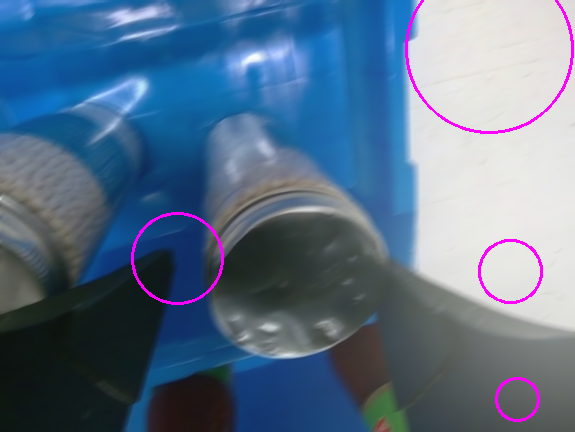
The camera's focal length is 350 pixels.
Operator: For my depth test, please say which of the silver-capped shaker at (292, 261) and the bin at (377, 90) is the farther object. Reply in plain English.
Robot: the bin
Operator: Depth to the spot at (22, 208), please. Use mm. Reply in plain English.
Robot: 96mm, roughly.
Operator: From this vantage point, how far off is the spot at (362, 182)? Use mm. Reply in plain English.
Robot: 254mm, roughly.
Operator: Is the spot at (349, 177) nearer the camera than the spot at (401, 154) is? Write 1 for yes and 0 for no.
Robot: 0
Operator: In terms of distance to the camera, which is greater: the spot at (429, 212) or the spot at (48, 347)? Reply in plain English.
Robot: The more distant is the spot at (429, 212).
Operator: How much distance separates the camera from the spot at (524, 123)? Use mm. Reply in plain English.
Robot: 274mm from the camera.
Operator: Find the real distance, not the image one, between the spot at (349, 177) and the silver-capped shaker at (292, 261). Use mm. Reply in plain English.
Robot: About 169mm.
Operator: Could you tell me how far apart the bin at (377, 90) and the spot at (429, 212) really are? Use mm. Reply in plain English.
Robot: ~135mm
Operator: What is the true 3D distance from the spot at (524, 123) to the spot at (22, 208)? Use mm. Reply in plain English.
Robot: Approximately 325mm.
